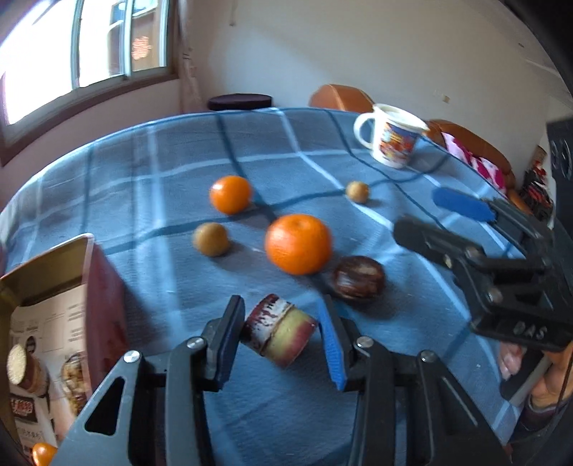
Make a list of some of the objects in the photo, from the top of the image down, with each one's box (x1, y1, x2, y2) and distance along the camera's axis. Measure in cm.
- brown leather sofa: [309, 84, 531, 214], 103.1 cm
- brown leather chair: [309, 84, 374, 113], 103.9 cm
- dark round stool: [207, 94, 272, 111], 154.6 cm
- white printed mug: [353, 104, 429, 168], 28.3 cm
- round brown longan: [346, 181, 370, 204], 22.8 cm
- round brown longan: [193, 223, 231, 257], 15.7 cm
- brown chestnut: [333, 256, 385, 299], 13.8 cm

